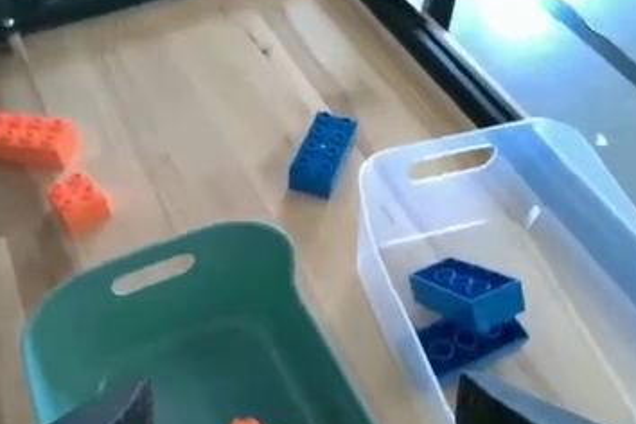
[request] Is it the blue block seen at column 326, row 144 or the blue brick seen at column 462, row 349 that is farther from the gripper's fingertips?
(A) the blue block
(B) the blue brick
[reply] (A) the blue block
[request] Would the teal bin seen at column 214, row 333 remain out of reach after the fingertips travel 140 mm straight toward it?
(A) Yes
(B) No
[reply] (A) Yes
